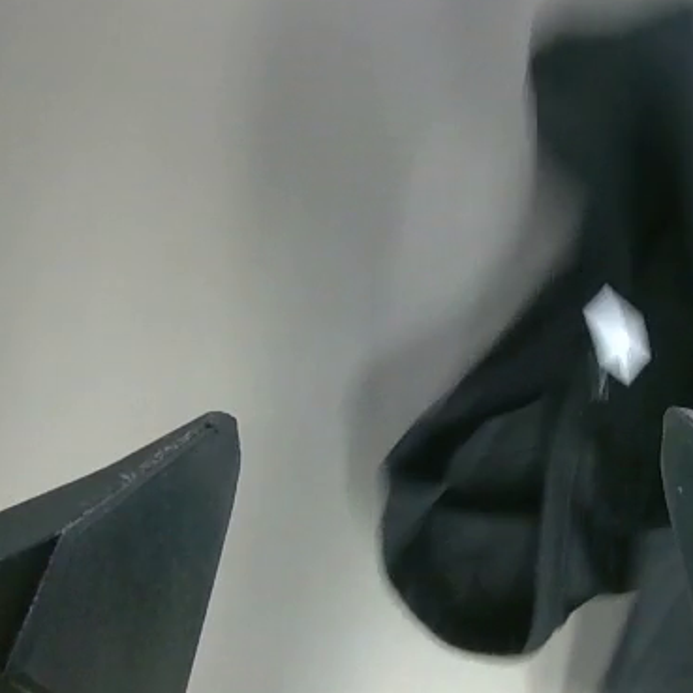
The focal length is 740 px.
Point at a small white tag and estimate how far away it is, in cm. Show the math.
Position in the image: (616, 335)
Edges: (586, 311), (647, 364)
Size in pixels = sqrt((647 - 586)**2 + (364 - 311)**2) = 81 px
Physical size ~ 3.1 cm
Distance from the camera = focal length * physical size / size in pixels = 740 * 3.1 / 81 = 28.3 cm
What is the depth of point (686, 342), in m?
0.277
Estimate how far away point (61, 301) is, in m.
0.274
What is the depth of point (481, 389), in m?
0.280
